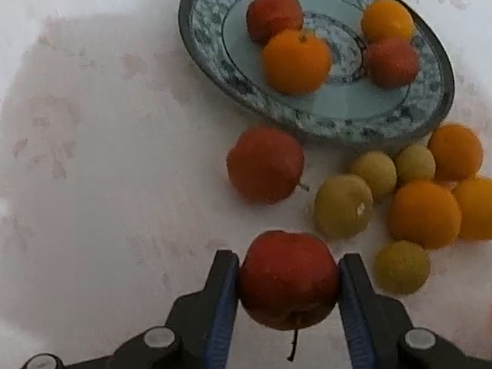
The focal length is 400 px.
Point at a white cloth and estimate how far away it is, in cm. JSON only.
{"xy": [41, 194], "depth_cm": 14.8}
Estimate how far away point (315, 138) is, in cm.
18.3
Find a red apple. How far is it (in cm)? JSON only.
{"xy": [288, 284], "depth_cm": 10.4}
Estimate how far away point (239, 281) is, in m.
0.111
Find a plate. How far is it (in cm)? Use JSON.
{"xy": [352, 113], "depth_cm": 21.4}
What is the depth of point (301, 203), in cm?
18.1
